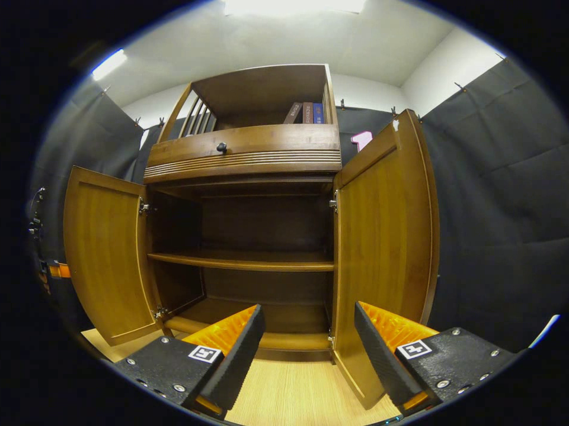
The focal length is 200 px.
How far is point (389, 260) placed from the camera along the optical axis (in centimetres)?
19.0

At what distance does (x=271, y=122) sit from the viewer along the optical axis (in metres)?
0.889

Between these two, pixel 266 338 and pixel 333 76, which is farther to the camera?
pixel 333 76

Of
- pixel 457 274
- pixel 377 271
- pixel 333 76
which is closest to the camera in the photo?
pixel 377 271

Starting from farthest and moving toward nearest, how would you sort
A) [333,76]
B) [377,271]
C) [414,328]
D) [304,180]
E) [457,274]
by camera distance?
[333,76], [457,274], [304,180], [377,271], [414,328]

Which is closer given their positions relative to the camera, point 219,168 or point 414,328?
point 414,328

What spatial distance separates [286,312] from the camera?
0.695 metres

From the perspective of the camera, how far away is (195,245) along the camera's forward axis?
2.553 ft

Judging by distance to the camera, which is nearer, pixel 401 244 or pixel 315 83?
pixel 401 244

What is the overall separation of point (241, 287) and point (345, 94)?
2.334m

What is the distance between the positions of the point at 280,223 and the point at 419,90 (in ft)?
7.655

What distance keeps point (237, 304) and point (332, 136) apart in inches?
32.48

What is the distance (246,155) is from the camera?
442 mm

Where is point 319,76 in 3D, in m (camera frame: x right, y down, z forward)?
(0.126, -0.670, 0.605)

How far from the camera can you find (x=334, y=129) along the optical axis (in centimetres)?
43.8

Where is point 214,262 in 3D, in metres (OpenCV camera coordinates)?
(-0.181, 0.140, 0.445)

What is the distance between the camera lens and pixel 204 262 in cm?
44.4

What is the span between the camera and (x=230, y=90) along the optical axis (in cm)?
69.8

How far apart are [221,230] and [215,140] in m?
0.491

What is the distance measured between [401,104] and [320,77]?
185.1cm

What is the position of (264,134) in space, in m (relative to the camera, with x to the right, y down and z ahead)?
(-0.056, -0.229, 0.450)

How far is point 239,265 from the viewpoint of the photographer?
42.6cm

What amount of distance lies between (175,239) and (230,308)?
1.288 ft
